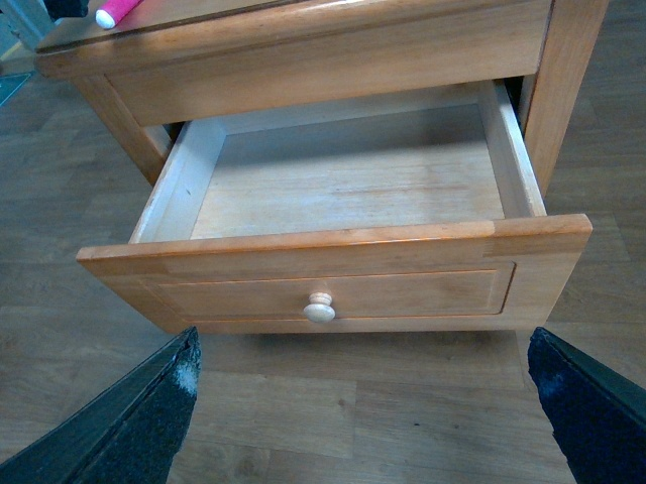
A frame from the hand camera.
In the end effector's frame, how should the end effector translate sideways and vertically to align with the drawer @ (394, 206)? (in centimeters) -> 6.4 centimeters right and 10.3 centimeters down
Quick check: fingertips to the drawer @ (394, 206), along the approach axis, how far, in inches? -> 12.1 inches
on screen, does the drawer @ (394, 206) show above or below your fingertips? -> above
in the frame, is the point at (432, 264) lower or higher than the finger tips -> higher
